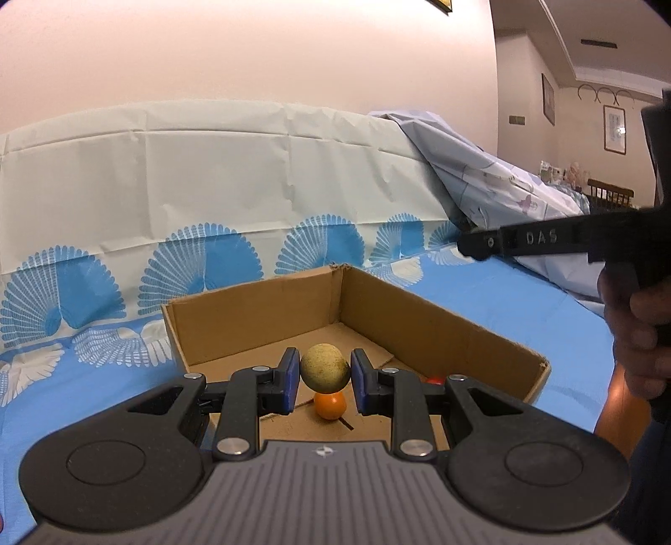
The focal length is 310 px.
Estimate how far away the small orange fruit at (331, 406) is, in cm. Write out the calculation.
Actual size ~ 3.7 cm
Opposite edges: (313, 408), (347, 405)
Size in pixels = sqrt((347 - 313)**2 + (408 - 405)**2) = 34 px
Distance from the camera = focal length * actual size / size in pixels = 310 * 3.7 / 34 = 33.7 cm
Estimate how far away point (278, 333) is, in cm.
46.2
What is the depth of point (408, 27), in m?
0.988
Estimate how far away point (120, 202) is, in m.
0.463
